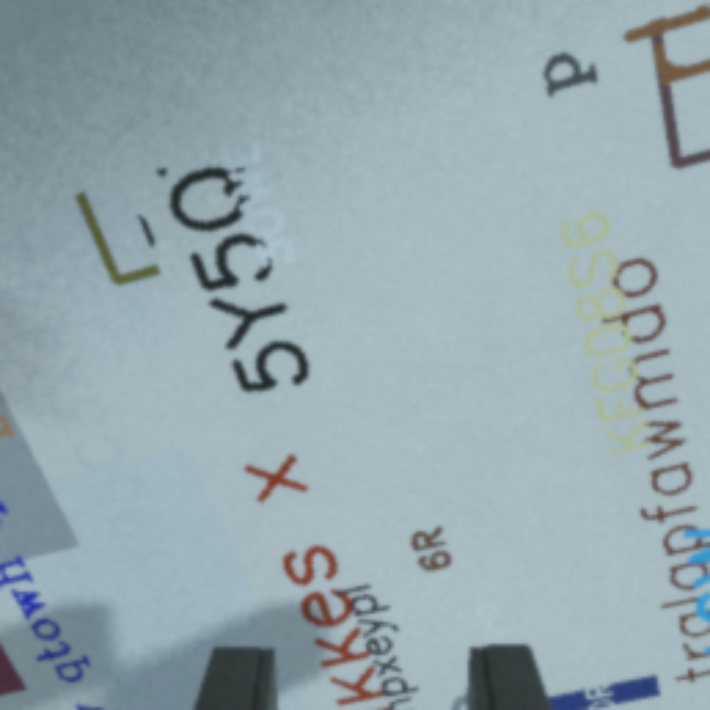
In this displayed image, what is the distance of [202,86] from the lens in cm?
14.6

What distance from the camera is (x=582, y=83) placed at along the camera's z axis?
0.144 m

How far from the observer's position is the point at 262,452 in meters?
0.168

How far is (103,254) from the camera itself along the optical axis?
0.511 ft

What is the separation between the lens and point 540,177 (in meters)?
0.149

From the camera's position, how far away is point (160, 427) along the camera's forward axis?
0.167 m

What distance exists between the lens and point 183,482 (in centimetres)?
17.1

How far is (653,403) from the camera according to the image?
16.3 centimetres
